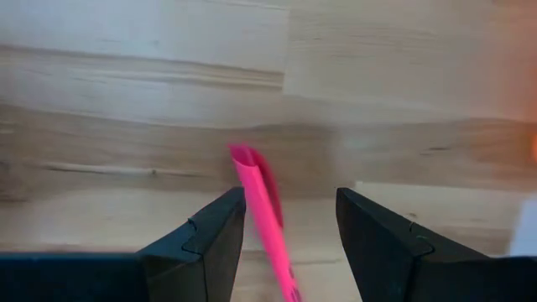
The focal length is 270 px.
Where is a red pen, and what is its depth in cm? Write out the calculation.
Pixel: (261, 201)
Endpoints: (256, 226), (281, 218)
Span in the image = √((281 - 256)² + (226 - 218)²) = 26 px
True span ≈ 1.5 cm
Distance = focal length × true span / span in the image = 270 × 1.5 / 26 = 15.6 cm
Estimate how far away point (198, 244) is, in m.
0.062
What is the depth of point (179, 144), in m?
0.140
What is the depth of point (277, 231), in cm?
15.0
